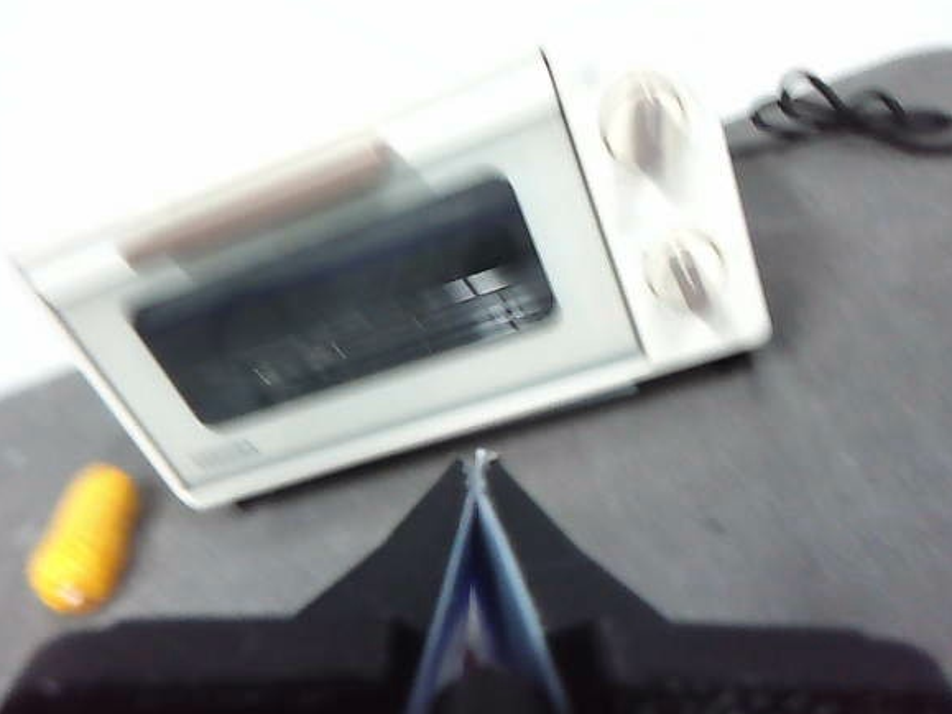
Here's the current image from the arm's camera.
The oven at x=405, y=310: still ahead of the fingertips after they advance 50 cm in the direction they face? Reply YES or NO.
NO.
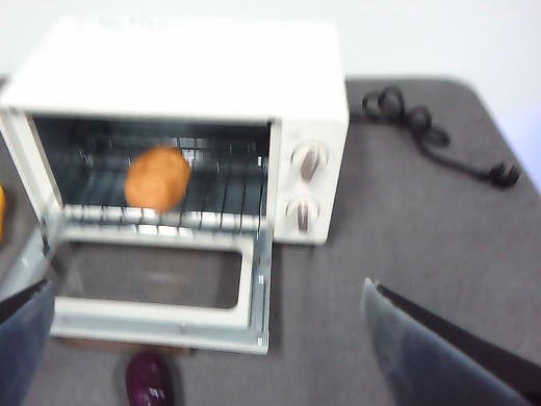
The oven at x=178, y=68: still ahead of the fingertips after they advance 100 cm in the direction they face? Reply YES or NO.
NO.
